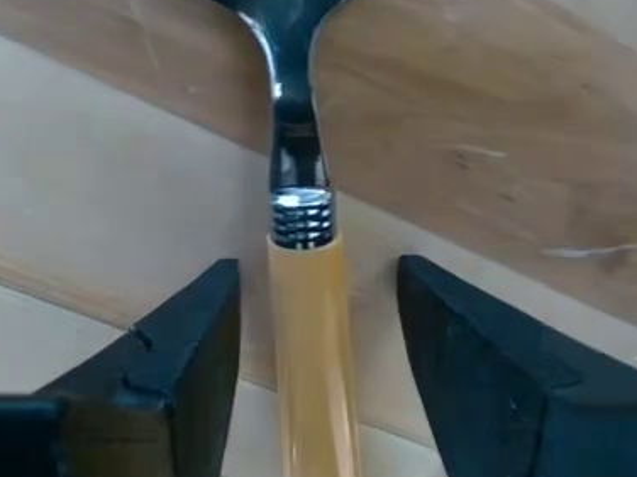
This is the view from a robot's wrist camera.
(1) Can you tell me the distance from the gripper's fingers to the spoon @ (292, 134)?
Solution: roughly 35 mm
